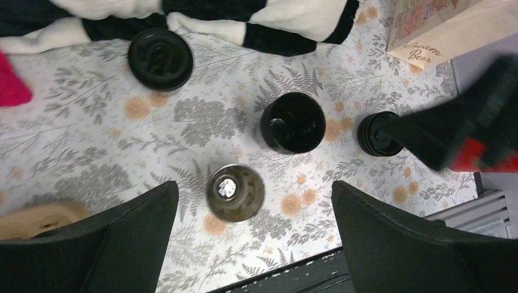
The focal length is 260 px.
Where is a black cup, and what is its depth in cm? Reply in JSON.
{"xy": [292, 124], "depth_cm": 42.6}
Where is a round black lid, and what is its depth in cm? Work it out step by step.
Position in the image: (160, 61)
Edges: (147, 86), (174, 32)
Size in the image = sqrt((174 - 147)^2 + (86 - 32)^2) = 60 px
Physical size ≈ 8.5 cm
Depth = focal length * physical size / size in the image = 260 * 8.5 / 60 = 36.8 cm
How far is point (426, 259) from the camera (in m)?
0.066
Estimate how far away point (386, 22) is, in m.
0.594
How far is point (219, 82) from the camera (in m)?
0.482
